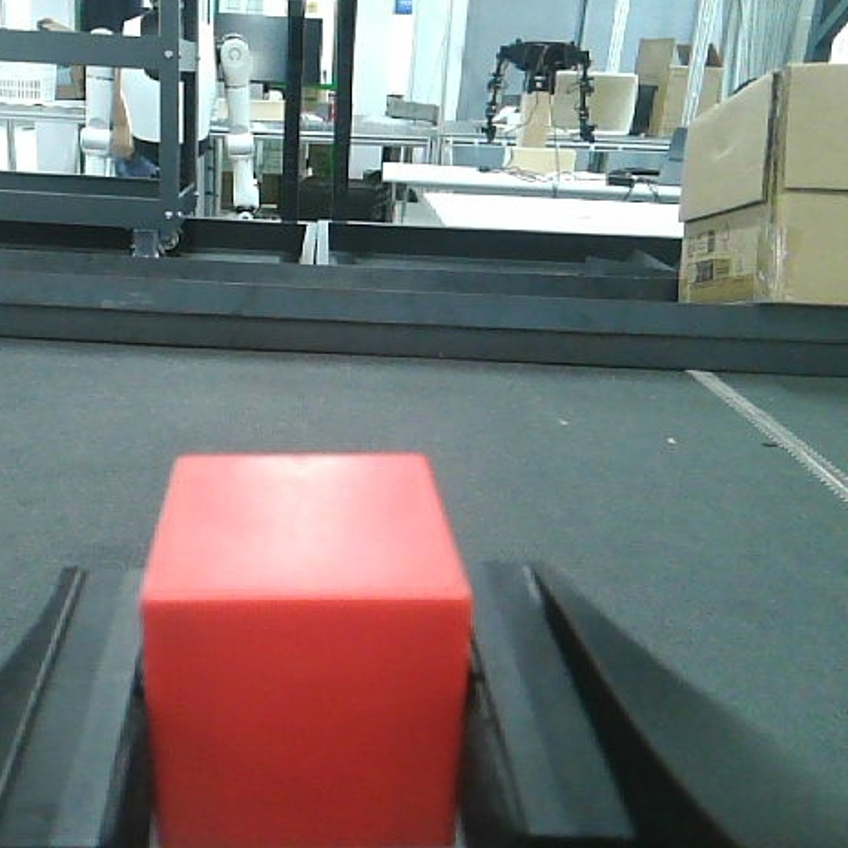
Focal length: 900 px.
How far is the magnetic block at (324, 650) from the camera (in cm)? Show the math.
Real size ≈ 3.1 cm
Edges: (143, 650), (473, 650)
Size in pixels = 473 − 143 = 330 px
Distance from the camera = focal length × real size / size in pixels = 900 × 3.1 / 330 = 8.5 cm
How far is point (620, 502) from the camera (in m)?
0.711
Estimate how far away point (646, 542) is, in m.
0.651
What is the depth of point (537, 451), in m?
0.797
